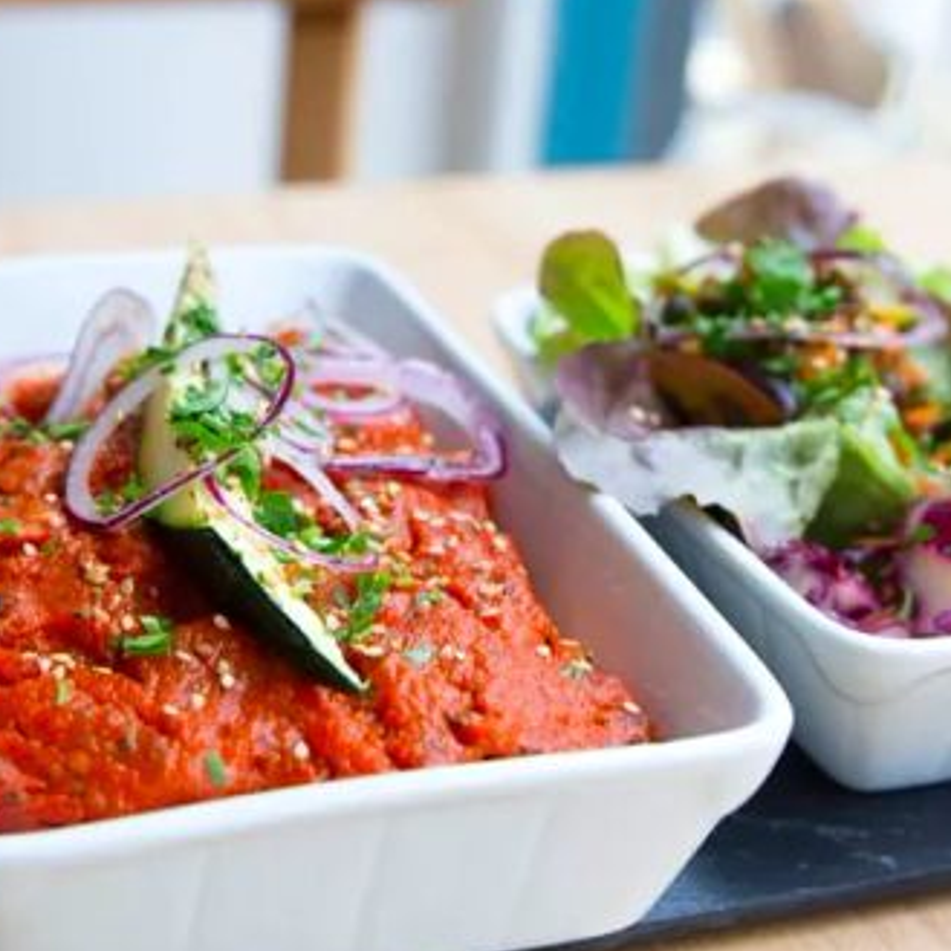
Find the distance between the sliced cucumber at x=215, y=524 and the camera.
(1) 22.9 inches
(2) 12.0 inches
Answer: (1)
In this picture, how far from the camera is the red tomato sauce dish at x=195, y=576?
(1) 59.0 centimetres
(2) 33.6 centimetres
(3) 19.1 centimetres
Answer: (1)
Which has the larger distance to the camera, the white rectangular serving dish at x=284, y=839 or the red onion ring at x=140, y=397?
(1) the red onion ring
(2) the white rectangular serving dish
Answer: (1)
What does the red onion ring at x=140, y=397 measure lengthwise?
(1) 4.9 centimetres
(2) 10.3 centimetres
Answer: (1)
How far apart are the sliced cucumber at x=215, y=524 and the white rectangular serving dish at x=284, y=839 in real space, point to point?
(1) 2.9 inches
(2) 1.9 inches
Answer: (1)
